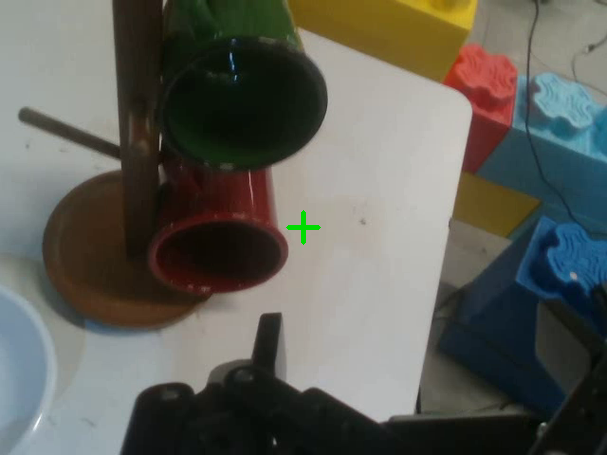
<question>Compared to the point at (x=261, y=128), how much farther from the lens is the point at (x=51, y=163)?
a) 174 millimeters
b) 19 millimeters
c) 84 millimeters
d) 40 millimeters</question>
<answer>a</answer>
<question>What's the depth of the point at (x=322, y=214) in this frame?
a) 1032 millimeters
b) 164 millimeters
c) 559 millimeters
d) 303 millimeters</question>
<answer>c</answer>
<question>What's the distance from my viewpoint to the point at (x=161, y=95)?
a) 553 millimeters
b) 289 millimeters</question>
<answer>b</answer>
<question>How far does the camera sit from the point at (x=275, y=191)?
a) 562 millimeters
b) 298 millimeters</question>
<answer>a</answer>
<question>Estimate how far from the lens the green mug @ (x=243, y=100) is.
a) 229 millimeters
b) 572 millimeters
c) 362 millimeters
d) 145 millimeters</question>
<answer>c</answer>
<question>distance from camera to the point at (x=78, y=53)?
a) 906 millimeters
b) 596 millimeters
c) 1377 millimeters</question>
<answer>b</answer>
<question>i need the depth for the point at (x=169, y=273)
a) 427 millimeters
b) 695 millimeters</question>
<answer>a</answer>
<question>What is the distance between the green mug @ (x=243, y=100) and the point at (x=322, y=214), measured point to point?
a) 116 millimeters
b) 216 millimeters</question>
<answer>b</answer>
